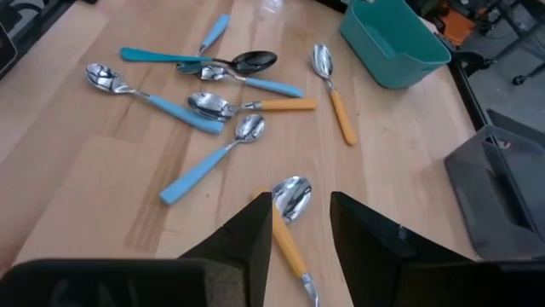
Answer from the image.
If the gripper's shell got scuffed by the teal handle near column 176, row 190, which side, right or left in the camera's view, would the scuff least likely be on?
right
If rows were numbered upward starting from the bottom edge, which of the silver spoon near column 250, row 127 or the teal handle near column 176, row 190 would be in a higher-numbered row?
the silver spoon
